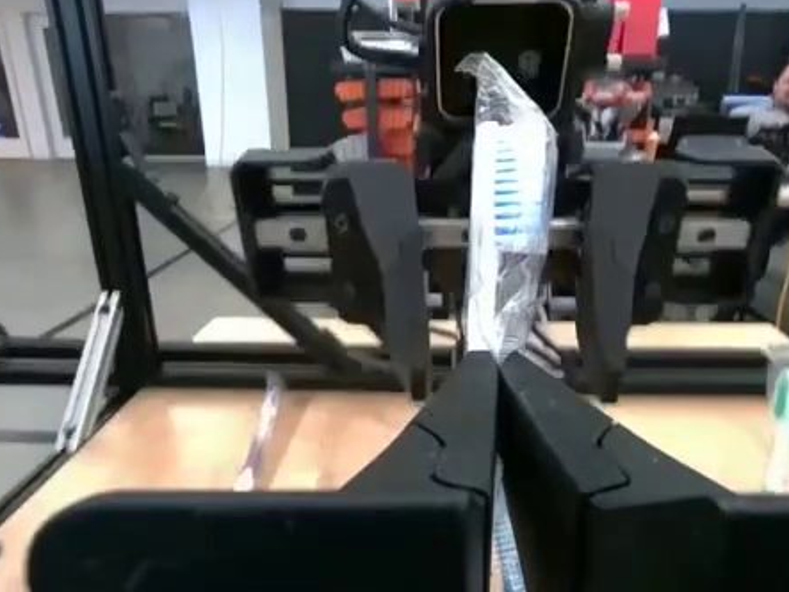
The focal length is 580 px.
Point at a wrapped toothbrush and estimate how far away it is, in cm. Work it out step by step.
Pixel: (503, 184)
Edges: (471, 207), (553, 205)
Span in pixels = sqrt((553 - 471)^2 + (207 - 205)^2) = 82 px
Physical span ≈ 1.8 cm
Depth = focal length * physical span / span in pixels = 580 * 1.8 / 82 = 12.7 cm
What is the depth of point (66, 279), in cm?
316.7
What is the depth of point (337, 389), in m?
0.593
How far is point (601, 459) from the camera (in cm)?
6.4
